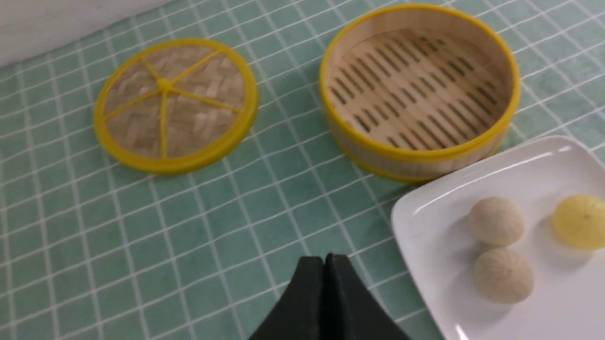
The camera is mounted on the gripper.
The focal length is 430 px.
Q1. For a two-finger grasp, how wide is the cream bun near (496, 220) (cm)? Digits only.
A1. 5.1

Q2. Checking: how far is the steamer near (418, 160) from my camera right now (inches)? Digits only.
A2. 17.5

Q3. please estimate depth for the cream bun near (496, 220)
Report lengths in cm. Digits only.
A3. 41.9

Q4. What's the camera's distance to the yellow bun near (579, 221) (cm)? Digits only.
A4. 40.2

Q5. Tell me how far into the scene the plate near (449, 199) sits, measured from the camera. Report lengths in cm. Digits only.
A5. 46.7

